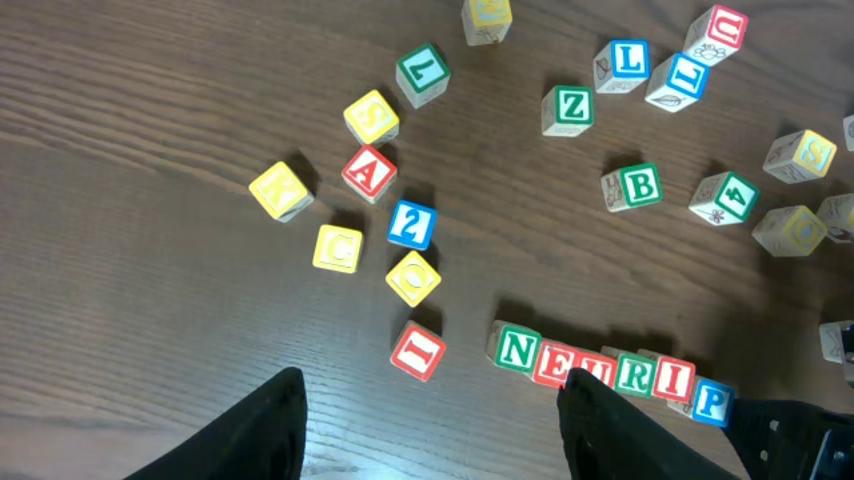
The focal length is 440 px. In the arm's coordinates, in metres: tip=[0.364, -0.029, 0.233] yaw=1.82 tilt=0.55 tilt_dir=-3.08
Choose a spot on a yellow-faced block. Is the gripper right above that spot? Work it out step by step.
Yellow-faced block: pixel (414, 279)
Going straight down, the gripper lands at: (393, 311)
Gap right in the image ~ 0.013 m
Gap up in the image ~ 0.024 m
Image right, in the arm's axes = (cos(yaw), sin(yaw)) = (cos(1.82), sin(1.82)) = (-0.247, 0.969)
Image up, in the arm's axes = (-sin(yaw), cos(yaw)) = (-0.969, -0.247)
Move = gap right * image right + gap up * image up = 0.013 * (-0.247, 0.969) + 0.024 * (-0.969, -0.247) = (-0.026, 0.007) m
Goal = tip + move = (0.364, -0.029) + (-0.026, 0.007) = (0.338, -0.022) m
Distance to move = sqrt((-0.026)**2 + 0.007**2) = 0.027 m
Lined up (within 0.02 m)? 0.027 >= 0.02, so no
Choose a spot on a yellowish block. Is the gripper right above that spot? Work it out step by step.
Yellowish block: pixel (371, 119)
Going straight down, the gripper lands at: (393, 311)
Gap right in the image ~ -0.018 m
Gap up in the image ~ 0.139 m
Image right, in the arm's axes = (cos(yaw), sin(yaw)) = (cos(1.82), sin(1.82)) = (-0.247, 0.969)
Image up, in the arm's axes = (-sin(yaw), cos(yaw)) = (-0.969, -0.247)
Move = gap right * image right + gap up * image up = -0.018 * (-0.247, 0.969) + 0.139 * (-0.969, -0.247) = (-0.130, -0.052) m
Goal = tip + move = (0.364, -0.029) + (-0.130, -0.052) = (0.234, -0.081) m
Distance to move = sqrt((-0.130)**2 + (-0.052)**2) = 0.140 m
Lined up (within 0.02 m)? 0.140 >= 0.02, so no
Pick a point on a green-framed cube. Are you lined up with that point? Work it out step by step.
Green-framed cube: pixel (422, 75)
Going straight down, the gripper lands at: (393, 311)
Gap right in the image ~ 0.017 m
Gap up in the image ~ 0.173 m
Image right, in the arm's axes = (cos(yaw), sin(yaw)) = (cos(1.82), sin(1.82)) = (-0.247, 0.969)
Image up, in the arm's axes = (-sin(yaw), cos(yaw)) = (-0.969, -0.247)
Move = gap right * image right + gap up * image up = 0.017 * (-0.247, 0.969) + 0.173 * (-0.969, -0.247) = (-0.172, -0.026) m
Goal = tip + move = (0.364, -0.029) + (-0.172, -0.026) = (0.192, -0.055) m
Distance to move = sqrt((-0.172)**2 + (-0.026)**2) = 0.174 m
Lined up (within 0.02 m)? 0.174 >= 0.02, so no
